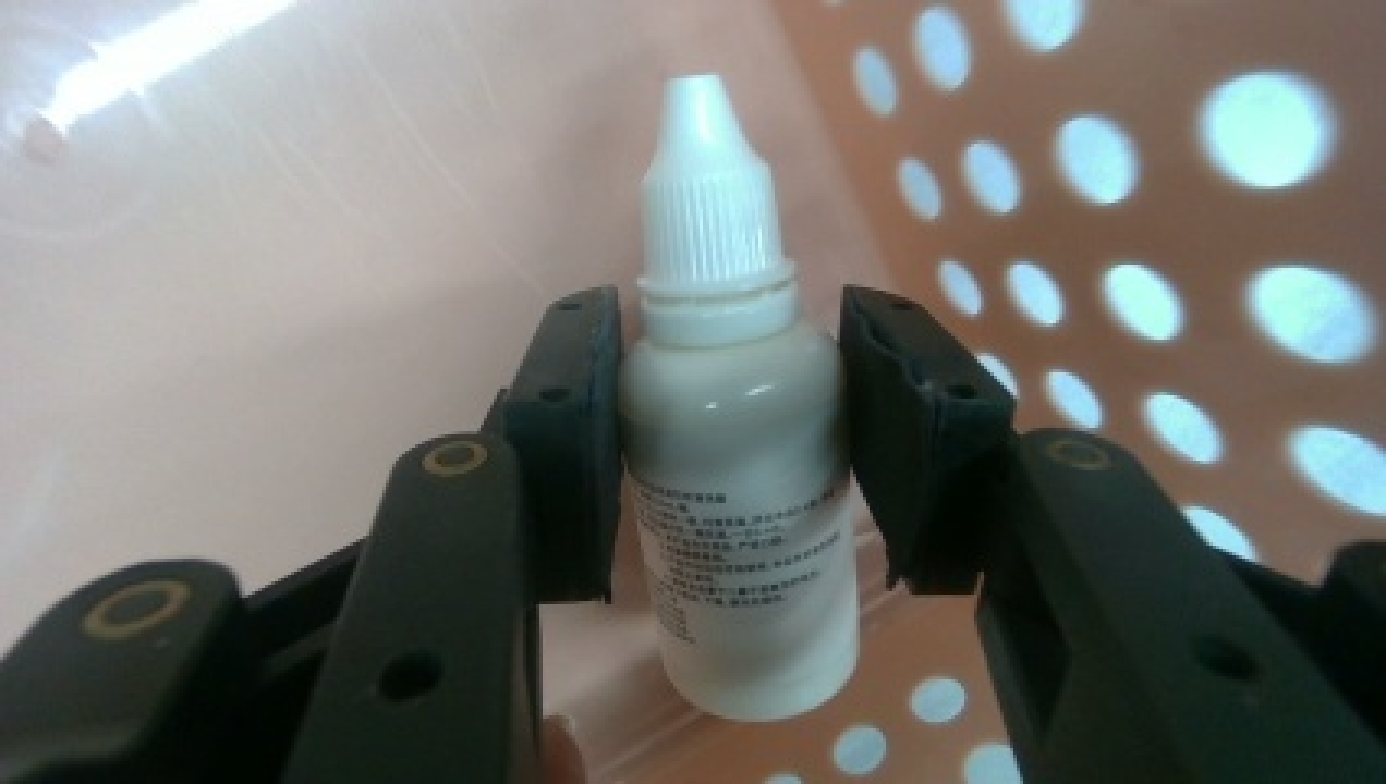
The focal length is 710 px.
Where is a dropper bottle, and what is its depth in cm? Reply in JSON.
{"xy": [733, 439], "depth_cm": 8.8}
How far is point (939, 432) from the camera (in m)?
0.075
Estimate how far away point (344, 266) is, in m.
0.103
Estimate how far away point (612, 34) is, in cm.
10.2
